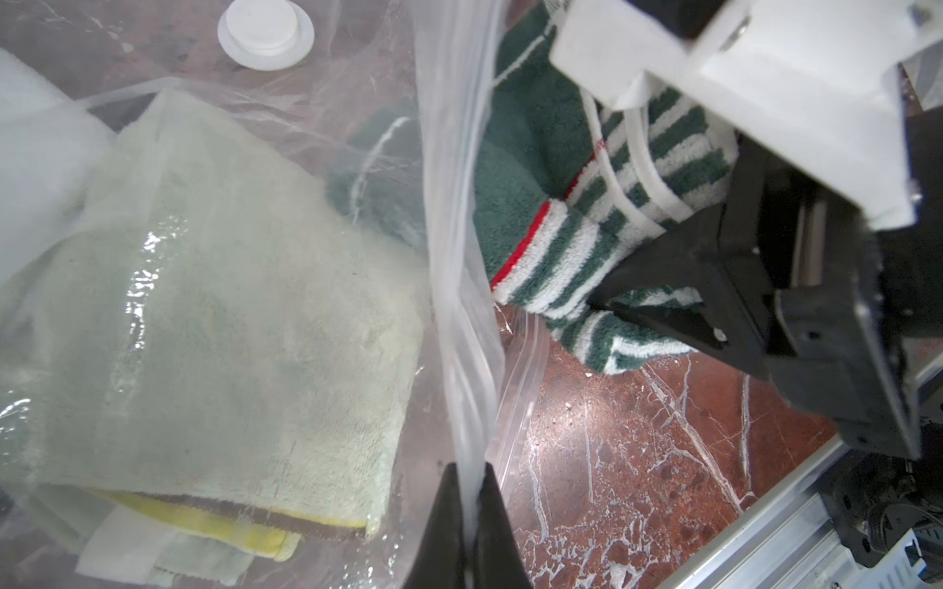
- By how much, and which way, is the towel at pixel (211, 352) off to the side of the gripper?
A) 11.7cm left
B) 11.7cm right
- A)
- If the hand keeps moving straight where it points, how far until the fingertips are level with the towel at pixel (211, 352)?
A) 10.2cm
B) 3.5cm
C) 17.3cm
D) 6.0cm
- D)
